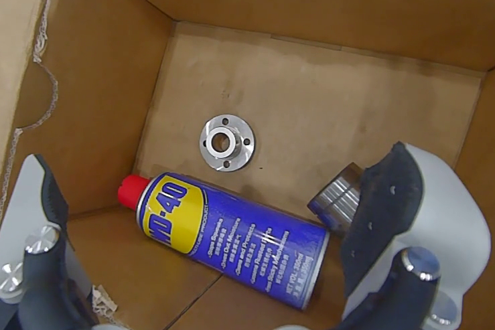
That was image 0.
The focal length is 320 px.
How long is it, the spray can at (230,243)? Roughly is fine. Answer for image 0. Probably 162mm.
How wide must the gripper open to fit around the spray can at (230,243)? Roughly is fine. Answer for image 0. I'd estimate 62mm.
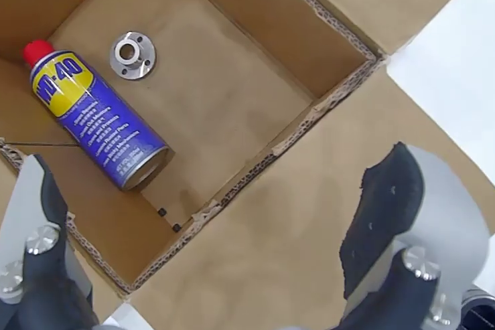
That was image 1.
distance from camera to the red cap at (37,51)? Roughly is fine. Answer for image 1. 349mm.
